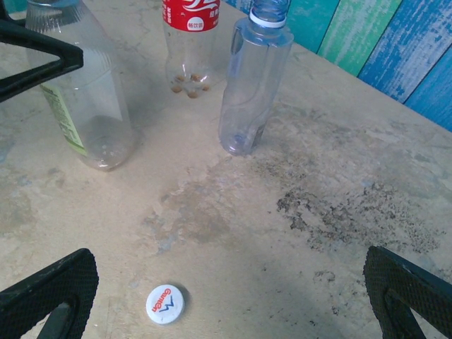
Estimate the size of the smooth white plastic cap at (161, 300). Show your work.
True span ≈ 3.1 cm
Edges: (152, 291), (178, 317)
Apparent span = √((178 - 152)² + (317 - 291)²) = 37 px
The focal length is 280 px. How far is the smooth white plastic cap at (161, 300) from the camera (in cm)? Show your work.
Distance from the camera = focal length × true span / apparent span = 280 × 3.1 / 37 = 23.5 cm
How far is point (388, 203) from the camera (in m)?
0.342
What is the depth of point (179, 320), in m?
0.239
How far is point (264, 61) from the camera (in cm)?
25.1
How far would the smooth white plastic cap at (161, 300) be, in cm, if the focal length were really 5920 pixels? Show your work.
Distance from the camera = focal length × true span / apparent span = 5920 × 3.1 / 37 = 496.0 cm
